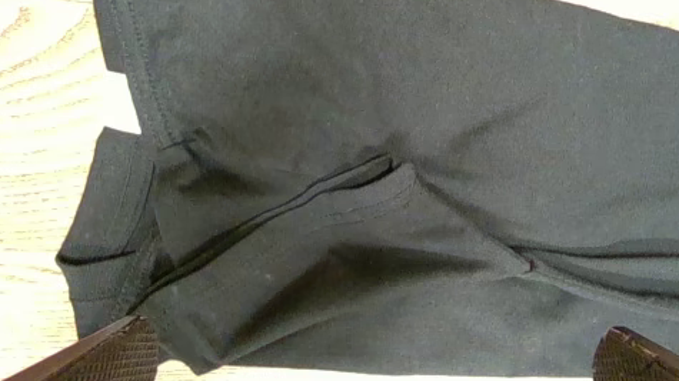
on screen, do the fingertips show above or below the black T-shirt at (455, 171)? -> below
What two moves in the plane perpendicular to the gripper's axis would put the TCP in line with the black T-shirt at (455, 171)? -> right 0.040m, down 0.032m
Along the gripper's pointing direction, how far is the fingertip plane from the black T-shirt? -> about 0.151m
